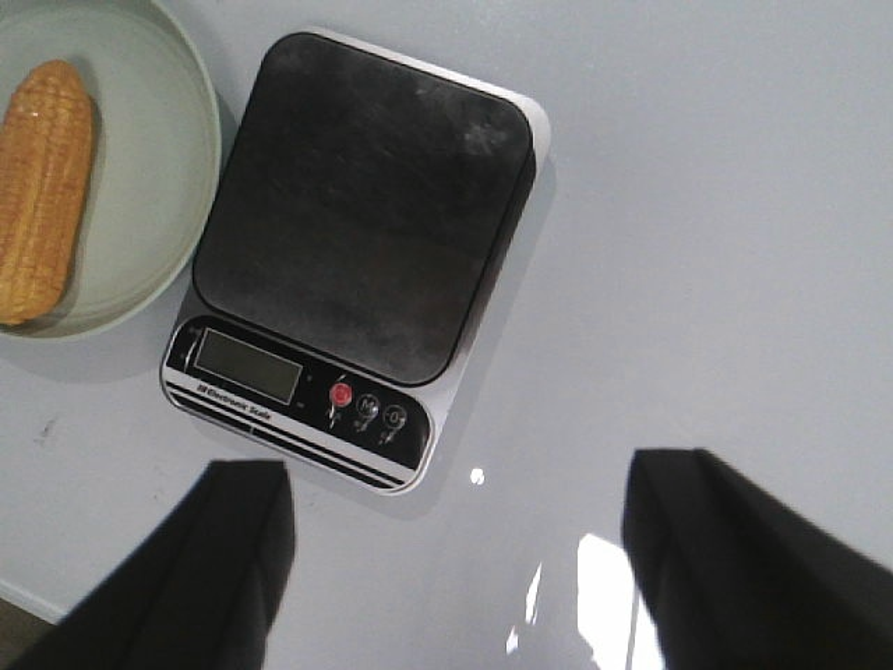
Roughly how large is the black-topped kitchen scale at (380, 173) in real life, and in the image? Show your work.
Actual size: about 19.9 cm
Edges: (277, 449), (420, 62)
Size in pixels = sqrt((420 - 277)^2 + (449 - 62)^2) = 413 px
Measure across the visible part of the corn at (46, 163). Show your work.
Actual size: about 12.7 cm
Edges: (46, 63), (46, 311)
Size in pixels = 311 - 63 = 248 px
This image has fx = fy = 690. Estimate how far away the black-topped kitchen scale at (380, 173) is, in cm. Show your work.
Distance = focal length * actual size / size in pixels = 690 * 19.9 / 413 = 33.2 cm
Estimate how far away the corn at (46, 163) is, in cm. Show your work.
Distance = focal length * actual size / size in pixels = 690 * 12.7 / 248 = 35.3 cm
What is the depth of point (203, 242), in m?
0.338
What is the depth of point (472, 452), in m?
0.351
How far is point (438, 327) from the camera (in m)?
0.319
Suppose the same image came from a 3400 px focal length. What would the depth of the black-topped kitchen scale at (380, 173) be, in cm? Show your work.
Distance = focal length * actual size / size in pixels = 3400 * 19.9 / 413 = 163.8 cm
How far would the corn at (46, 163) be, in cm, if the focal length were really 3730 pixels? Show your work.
Distance = focal length * actual size / size in pixels = 3730 * 12.7 / 248 = 191.0 cm
